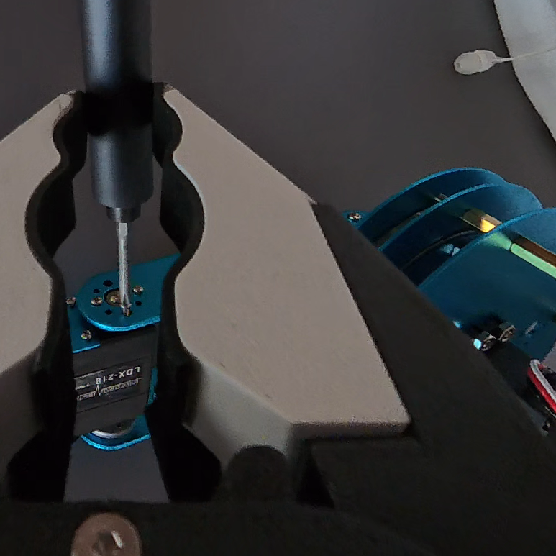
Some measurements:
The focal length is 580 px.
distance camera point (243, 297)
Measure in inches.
3.3
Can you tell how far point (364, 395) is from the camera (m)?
0.076
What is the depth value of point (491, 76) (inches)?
14.2
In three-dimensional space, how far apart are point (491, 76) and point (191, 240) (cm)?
31.8
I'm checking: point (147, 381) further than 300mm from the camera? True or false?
False
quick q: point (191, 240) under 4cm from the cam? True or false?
False
